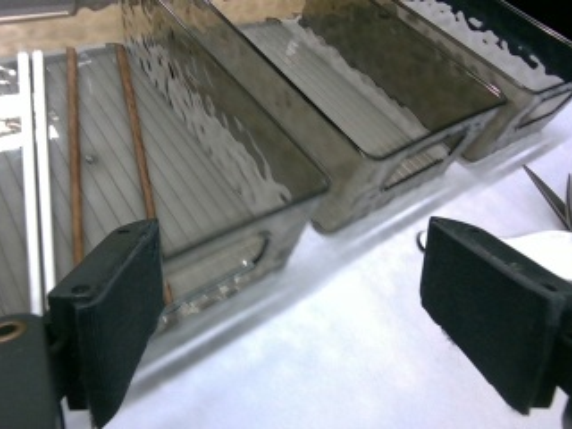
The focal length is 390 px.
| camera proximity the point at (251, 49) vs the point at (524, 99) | The point at (251, 49) |
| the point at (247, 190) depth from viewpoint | 25.7cm |
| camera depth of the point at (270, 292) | 23.2cm |
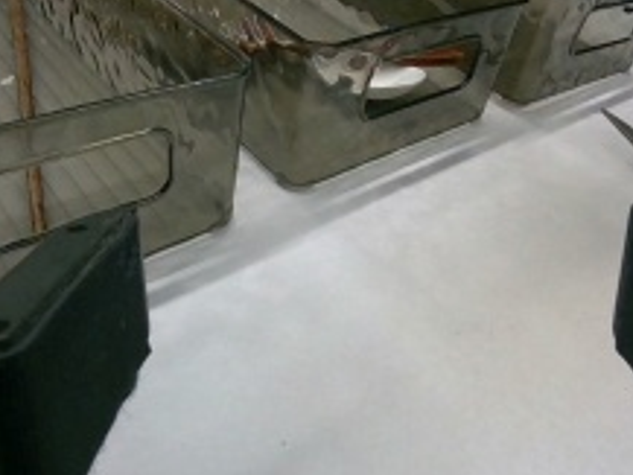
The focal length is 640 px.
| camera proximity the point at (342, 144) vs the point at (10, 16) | The point at (342, 144) |
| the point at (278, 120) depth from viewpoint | 28.3cm |
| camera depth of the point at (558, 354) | 25.2cm |
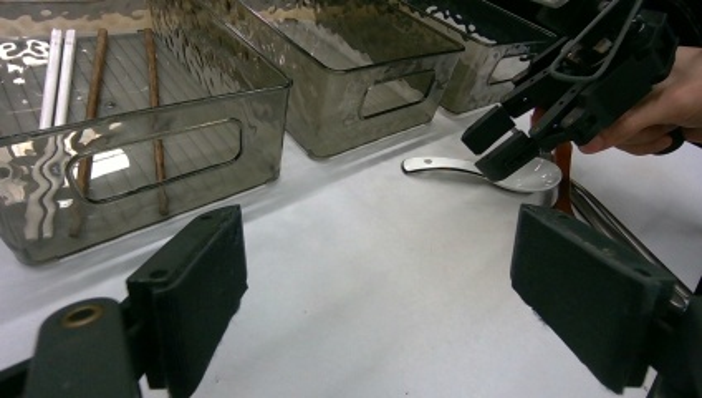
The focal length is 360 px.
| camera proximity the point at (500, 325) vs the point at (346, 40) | The point at (500, 325) |
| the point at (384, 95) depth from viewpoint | 29.6cm |
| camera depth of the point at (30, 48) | 30.8cm |
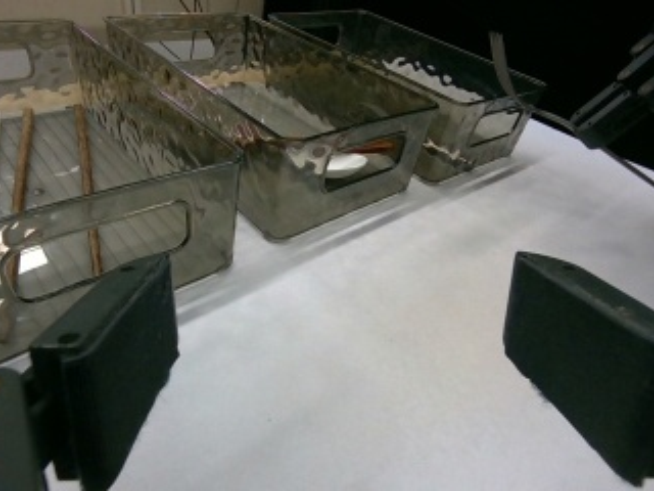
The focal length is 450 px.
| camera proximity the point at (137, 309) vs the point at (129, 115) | The point at (137, 309) |
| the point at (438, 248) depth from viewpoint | 33.0cm |
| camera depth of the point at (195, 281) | 25.6cm |
